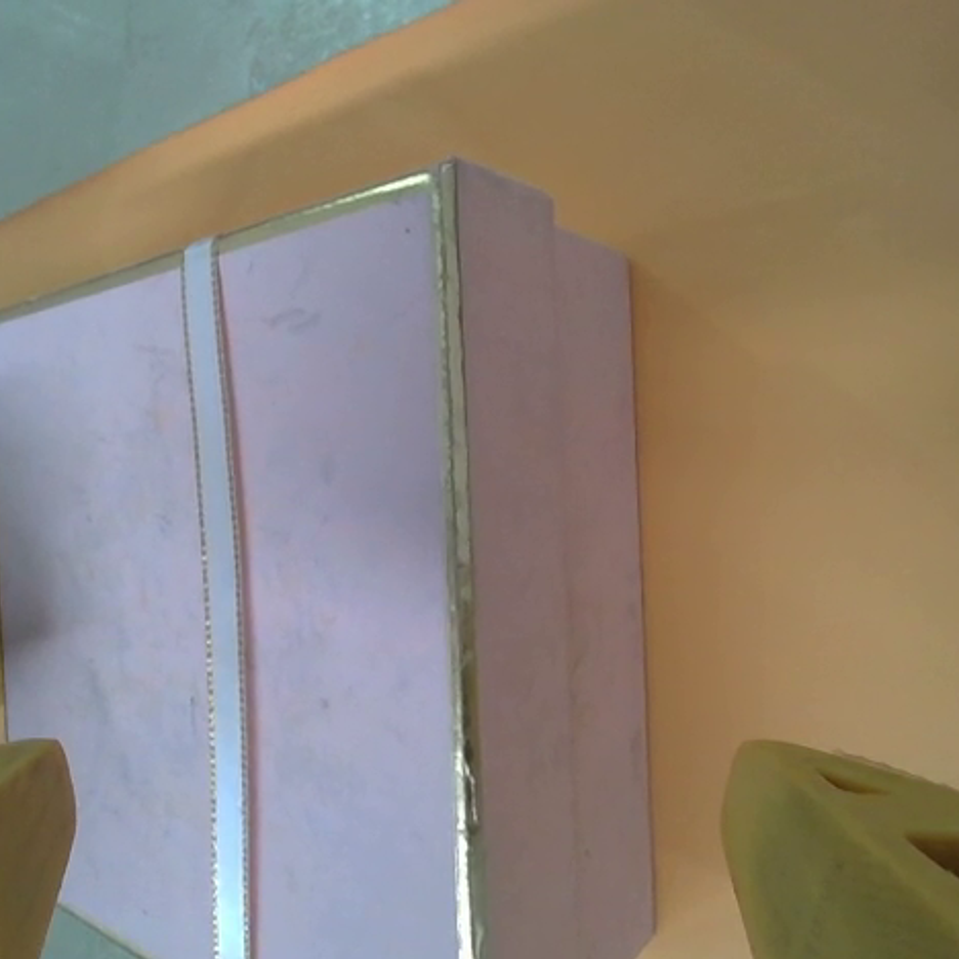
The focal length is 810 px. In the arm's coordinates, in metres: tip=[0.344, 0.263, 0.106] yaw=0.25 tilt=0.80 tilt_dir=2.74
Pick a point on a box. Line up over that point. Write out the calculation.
Box: at (318, 501)
Where the gripper would land: (687, 646)
Gap right in the image ≈ -0.034 m
Gap up in the image ≈ 0.031 m
Image right, in the arm's axes = (cos(yaw), sin(yaw)) = (cos(0.25), sin(0.25)) = (0.969, 0.247)
Image up, in the arm's axes = (-sin(yaw), cos(yaw)) = (-0.247, 0.969)
Move = gap right * image right + gap up * image up = -0.034 * (0.969, 0.247) + 0.031 * (-0.247, 0.969) = (-0.041, 0.022) m
Target = tip + move = (0.344, 0.263) + (-0.041, 0.022) = (0.303, 0.285) m
Length of the move = sqrt((-0.041)^2 + 0.022^2) = 0.047 m
Lined up to begin with (within 0.02 m)? 0.047 >= 0.02, so no
